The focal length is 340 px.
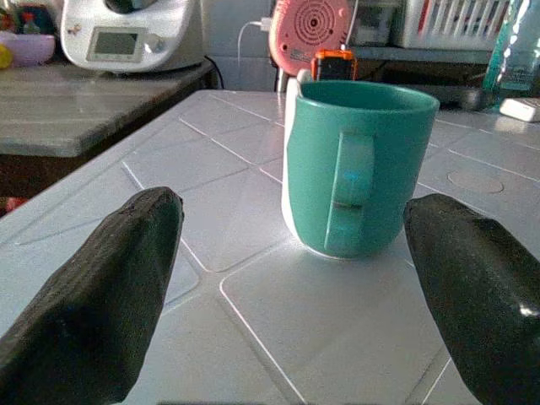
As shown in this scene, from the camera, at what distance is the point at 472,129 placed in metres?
0.468

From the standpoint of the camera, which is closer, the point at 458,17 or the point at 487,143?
the point at 487,143

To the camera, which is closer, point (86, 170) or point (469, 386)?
point (469, 386)

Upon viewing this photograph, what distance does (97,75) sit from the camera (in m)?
0.741

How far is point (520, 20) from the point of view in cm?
54.0

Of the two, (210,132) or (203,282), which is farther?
(210,132)

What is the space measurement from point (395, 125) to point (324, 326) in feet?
0.331

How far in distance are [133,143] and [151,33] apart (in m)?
0.435

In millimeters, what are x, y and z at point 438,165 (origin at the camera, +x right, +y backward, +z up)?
(173, -351, 32)

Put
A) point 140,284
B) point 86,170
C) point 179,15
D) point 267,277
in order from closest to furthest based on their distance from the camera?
point 140,284
point 267,277
point 86,170
point 179,15

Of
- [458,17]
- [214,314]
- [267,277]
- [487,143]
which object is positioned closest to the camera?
[214,314]

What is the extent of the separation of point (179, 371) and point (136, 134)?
339 mm

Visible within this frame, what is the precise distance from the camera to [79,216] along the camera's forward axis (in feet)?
0.810

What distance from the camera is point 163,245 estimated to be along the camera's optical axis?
83mm

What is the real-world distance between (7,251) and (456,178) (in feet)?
1.186

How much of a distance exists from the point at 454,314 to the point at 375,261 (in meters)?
0.135

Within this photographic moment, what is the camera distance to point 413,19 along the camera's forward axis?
59.1 cm

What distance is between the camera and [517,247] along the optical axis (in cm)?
6.6

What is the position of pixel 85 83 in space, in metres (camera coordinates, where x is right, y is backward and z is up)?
(-0.368, -0.670, 0.225)

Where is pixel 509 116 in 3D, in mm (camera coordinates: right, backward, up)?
(378, -537, 128)

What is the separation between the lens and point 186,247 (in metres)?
0.216

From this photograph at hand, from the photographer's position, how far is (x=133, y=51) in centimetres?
70.3
